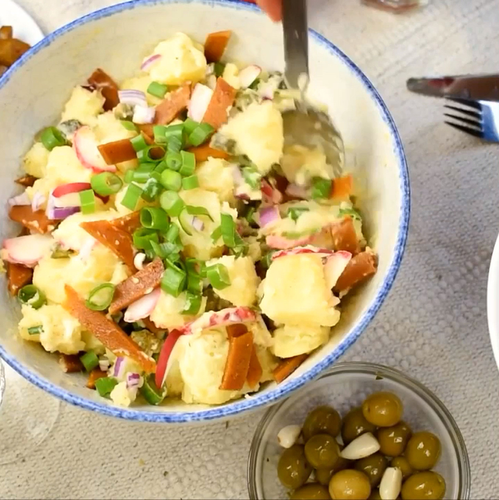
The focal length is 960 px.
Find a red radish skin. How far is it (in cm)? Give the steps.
Location: (165, 357)
Opposite edges: (156, 386), (174, 330)
Span in pixels = sqrt((174 - 156)^2 + (386 - 330)^2) = 59 px
Physical span: about 2.6 cm
Distance = focal length * physical span / span in pixels = 960 * 2.6 / 59 = 42.3 cm
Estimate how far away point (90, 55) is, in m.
0.47
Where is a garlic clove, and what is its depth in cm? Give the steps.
Location: (361, 447)
Opposite edges: (341, 456), (377, 440)
Span in pixels = sqrt((377 - 341)^2 + (456 - 440)^2) = 39 px
Physical span: about 2.0 cm
Distance = focal length * physical span / span in pixels = 960 * 2.0 / 39 = 49.2 cm
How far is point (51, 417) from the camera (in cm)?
49.9
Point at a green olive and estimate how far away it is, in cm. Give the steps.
Location: (322, 422)
Opposite edges: (303, 429), (339, 416)
Span in pixels = sqrt((339 - 303)^2 + (429 - 416)^2) = 38 px
Physical span: about 2.0 cm
Distance = focal length * physical span / span in pixels = 960 * 2.0 / 38 = 50.5 cm
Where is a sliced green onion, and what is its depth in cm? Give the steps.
Location: (227, 230)
Opposite edges: (225, 213), (231, 248)
Span in pixels = sqrt((231 - 225)^2 + (248 - 213)^2) = 36 px
Physical span: about 1.6 cm
Distance = focal length * physical span / span in pixels = 960 * 1.6 / 36 = 42.7 cm
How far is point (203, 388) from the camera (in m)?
0.42
